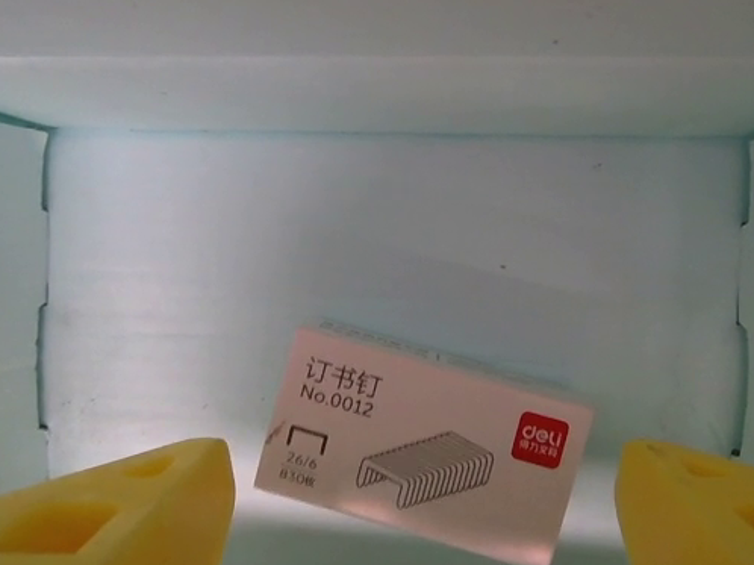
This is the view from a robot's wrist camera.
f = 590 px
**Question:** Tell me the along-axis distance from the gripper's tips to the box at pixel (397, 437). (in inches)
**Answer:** 0.4

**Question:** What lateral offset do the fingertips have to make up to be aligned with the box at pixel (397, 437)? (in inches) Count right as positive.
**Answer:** -0.2

